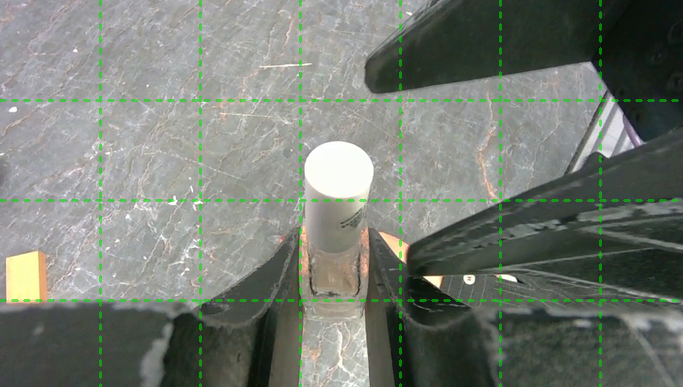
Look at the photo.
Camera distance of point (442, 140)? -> 0.497 m.
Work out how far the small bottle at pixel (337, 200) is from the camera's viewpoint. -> 0.080 m.
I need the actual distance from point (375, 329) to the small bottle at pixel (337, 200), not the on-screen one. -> 0.040 m.
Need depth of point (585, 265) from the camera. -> 0.091 m.
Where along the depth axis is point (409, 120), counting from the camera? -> 0.499 m.
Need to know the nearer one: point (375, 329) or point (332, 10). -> Point (375, 329).
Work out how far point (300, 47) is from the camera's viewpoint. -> 0.510 m.
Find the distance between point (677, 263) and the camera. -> 0.088 m.
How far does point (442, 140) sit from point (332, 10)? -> 0.256 m.
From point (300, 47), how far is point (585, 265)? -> 0.487 m.
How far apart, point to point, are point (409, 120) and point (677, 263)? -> 0.427 m.
